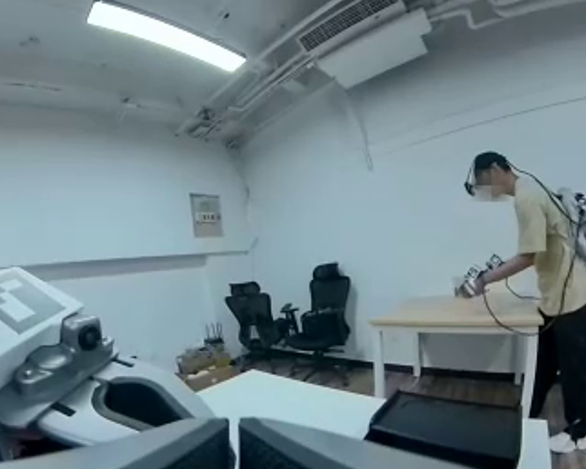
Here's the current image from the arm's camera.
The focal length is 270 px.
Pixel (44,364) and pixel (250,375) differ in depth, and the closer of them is pixel (44,364).
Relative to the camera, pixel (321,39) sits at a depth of 205 centimetres.
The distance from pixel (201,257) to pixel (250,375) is 236 centimetres.
